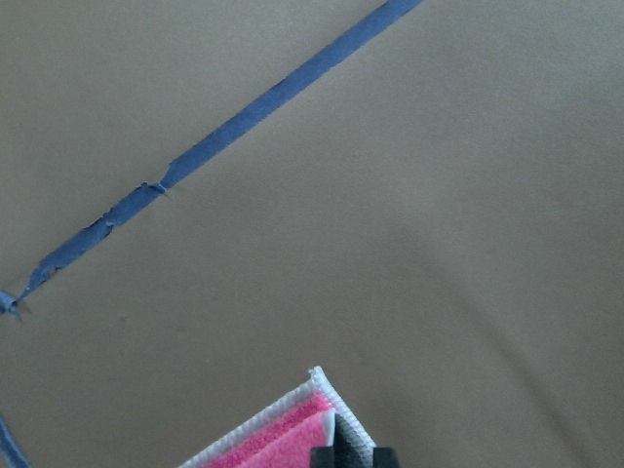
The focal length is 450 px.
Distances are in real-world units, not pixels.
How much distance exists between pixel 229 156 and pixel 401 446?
150mm

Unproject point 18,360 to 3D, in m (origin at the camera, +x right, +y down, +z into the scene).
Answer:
(-0.142, 0.061, 0.216)

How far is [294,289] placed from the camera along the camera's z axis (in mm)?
203

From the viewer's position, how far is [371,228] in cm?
20.1

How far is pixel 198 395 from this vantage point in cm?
20.4

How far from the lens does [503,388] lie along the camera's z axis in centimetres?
19.0

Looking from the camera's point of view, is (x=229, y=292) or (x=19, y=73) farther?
(x=19, y=73)

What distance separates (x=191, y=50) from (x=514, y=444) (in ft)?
0.75

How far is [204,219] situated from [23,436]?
13.4cm

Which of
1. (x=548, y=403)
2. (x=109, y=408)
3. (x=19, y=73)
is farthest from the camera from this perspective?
(x=19, y=73)

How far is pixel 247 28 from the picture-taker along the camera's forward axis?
0.709 ft

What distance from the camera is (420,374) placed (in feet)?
0.64

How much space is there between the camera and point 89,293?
8.43 inches

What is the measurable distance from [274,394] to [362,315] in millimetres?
52

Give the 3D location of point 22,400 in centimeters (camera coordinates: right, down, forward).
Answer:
(-13.8, 8.0, 21.4)

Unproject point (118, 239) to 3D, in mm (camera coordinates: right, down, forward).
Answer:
(-93, 3, 215)

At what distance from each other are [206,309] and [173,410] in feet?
0.16

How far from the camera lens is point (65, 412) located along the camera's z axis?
0.21 meters

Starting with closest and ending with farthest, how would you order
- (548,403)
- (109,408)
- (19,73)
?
(548,403) → (109,408) → (19,73)

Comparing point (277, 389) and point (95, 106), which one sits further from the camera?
point (95, 106)

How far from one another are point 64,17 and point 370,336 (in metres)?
0.22

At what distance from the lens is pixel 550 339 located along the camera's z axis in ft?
0.62

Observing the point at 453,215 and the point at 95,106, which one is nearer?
the point at 453,215
